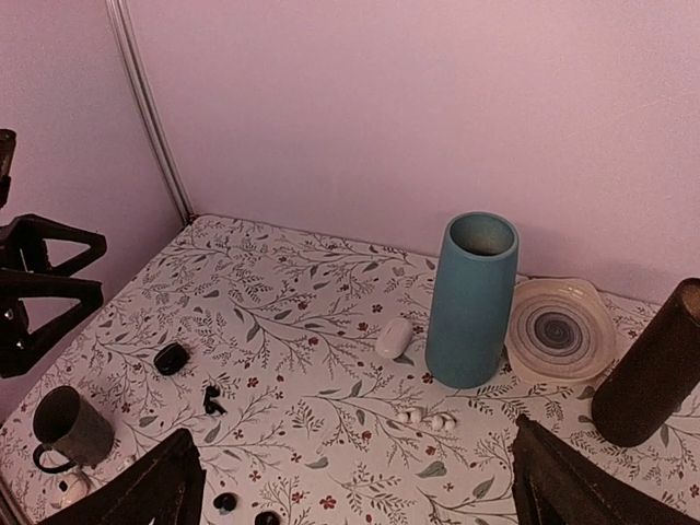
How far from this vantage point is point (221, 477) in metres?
0.376

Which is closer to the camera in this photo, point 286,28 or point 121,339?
point 286,28

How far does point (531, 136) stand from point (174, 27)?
625 mm

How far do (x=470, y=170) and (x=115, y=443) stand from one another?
2.102 ft

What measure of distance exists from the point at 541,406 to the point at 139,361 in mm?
591

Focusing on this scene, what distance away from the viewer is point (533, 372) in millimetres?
410

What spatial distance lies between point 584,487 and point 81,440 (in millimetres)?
519

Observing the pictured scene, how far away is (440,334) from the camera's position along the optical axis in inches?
15.55

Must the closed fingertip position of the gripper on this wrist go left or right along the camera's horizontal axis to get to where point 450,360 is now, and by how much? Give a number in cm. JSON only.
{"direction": "right", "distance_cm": 11.1}

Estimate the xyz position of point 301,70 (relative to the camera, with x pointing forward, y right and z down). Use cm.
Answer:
(51.3, -7.6, -28.7)

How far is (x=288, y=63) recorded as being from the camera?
514mm

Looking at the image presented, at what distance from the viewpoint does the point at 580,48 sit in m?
0.332

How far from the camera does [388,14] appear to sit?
0.408m

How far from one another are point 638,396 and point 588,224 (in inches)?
10.51

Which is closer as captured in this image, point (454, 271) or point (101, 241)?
point (101, 241)

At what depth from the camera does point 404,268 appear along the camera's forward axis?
0.617m

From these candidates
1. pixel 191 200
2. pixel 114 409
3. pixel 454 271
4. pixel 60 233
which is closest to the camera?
pixel 60 233

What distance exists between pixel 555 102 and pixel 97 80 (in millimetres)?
793

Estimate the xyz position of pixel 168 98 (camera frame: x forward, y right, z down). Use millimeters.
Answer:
(658, -376, -332)

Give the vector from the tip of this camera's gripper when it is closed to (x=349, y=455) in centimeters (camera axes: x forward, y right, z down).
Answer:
(29.7, -0.4, 17.2)

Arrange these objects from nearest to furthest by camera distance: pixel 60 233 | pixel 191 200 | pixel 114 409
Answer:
pixel 60 233 < pixel 114 409 < pixel 191 200

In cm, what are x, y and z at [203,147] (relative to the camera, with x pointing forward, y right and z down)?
(70.6, -30.4, -23.3)

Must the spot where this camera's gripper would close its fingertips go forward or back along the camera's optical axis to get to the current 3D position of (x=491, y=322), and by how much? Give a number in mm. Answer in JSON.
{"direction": "forward", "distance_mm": 257}

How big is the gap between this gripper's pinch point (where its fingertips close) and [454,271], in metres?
0.257

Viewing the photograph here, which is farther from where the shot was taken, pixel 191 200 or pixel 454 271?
pixel 191 200

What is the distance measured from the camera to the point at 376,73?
1.544ft

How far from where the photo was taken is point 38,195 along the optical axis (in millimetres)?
512
